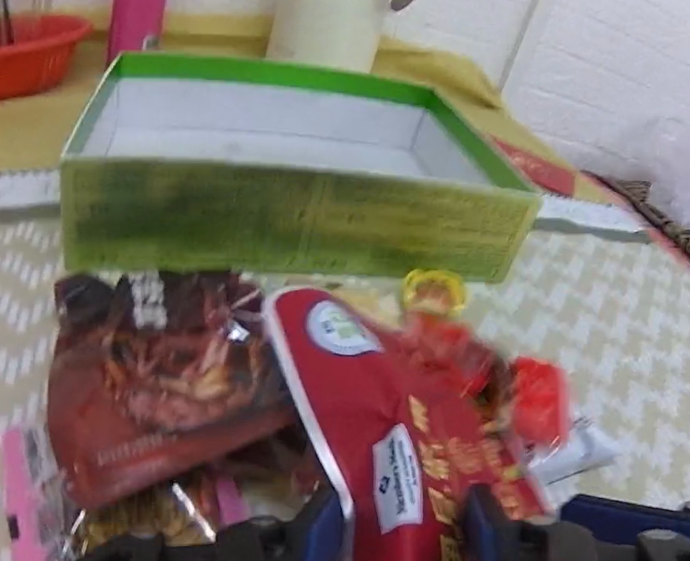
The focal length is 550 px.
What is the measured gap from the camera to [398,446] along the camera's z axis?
14.2cm

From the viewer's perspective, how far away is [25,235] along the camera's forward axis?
29.9 centimetres

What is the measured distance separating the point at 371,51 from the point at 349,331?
0.541 m

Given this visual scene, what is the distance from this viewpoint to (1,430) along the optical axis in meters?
0.195

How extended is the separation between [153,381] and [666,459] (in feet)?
0.887

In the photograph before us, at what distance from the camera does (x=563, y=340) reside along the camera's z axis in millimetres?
329

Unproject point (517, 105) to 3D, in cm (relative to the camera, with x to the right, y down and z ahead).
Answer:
(27.4, -29.6, 84.7)

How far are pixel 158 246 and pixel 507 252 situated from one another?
0.214 m

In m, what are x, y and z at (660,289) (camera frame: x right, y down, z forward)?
(0.275, 0.001, 0.429)

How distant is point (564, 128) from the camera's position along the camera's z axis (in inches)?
35.32

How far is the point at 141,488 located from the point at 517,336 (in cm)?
24.1

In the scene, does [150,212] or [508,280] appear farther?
[508,280]

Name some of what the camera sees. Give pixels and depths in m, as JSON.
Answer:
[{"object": "dark brown snack bag", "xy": [159, 383], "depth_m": 0.189}, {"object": "big red nut pouch", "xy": [402, 457], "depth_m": 0.138}, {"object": "pink packet", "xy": [22, 508], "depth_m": 0.158}, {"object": "open green box", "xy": [284, 228], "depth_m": 0.300}]

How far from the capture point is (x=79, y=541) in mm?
148

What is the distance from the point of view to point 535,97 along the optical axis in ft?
2.773

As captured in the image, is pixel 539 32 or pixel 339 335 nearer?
pixel 339 335

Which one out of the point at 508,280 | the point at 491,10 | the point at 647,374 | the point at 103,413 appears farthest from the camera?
the point at 491,10

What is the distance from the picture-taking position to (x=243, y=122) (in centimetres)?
46.4
